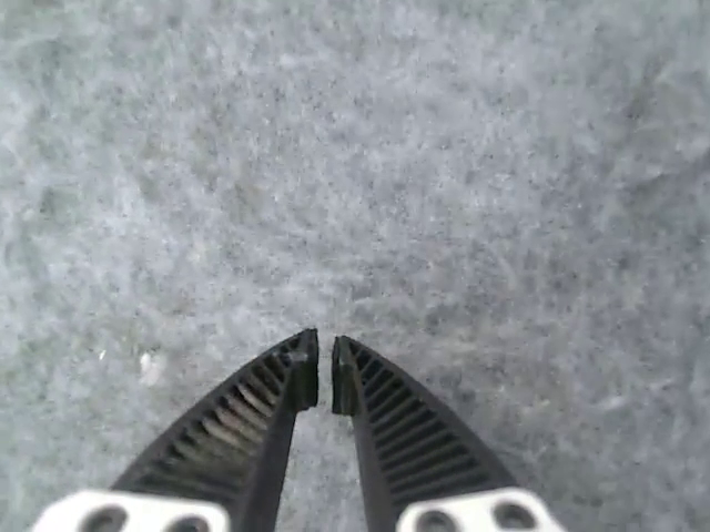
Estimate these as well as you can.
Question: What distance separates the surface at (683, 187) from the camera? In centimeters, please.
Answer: 13.9 cm

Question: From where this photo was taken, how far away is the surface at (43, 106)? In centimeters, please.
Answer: 15.1 cm

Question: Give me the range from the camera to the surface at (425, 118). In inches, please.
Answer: 5.7 in

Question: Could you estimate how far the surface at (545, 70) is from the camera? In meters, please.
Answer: 0.145 m

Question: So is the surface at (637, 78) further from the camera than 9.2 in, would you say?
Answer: no

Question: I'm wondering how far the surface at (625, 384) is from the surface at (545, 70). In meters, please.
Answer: 0.090 m

